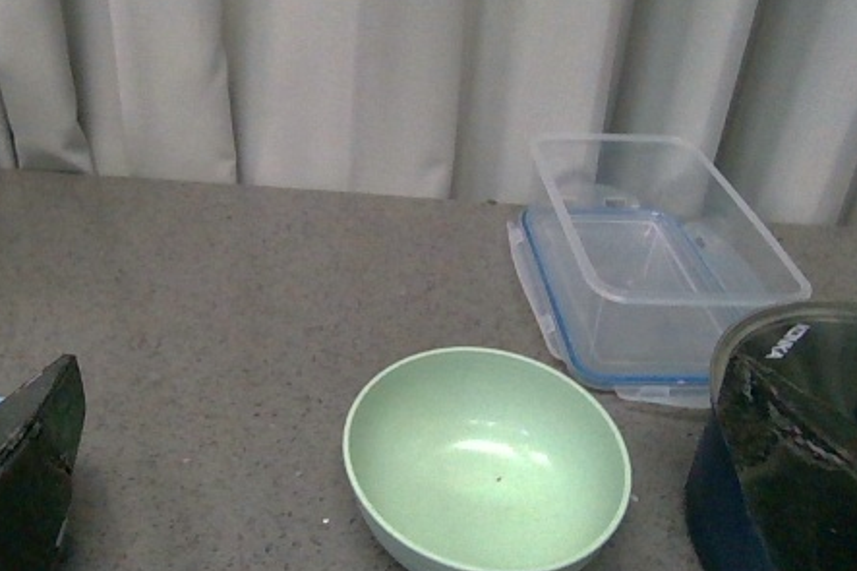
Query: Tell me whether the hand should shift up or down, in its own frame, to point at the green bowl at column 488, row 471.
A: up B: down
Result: B: down
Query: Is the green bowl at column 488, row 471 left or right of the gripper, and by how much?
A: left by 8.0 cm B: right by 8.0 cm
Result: B: right by 8.0 cm
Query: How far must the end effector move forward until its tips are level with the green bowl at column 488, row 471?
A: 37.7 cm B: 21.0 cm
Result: B: 21.0 cm
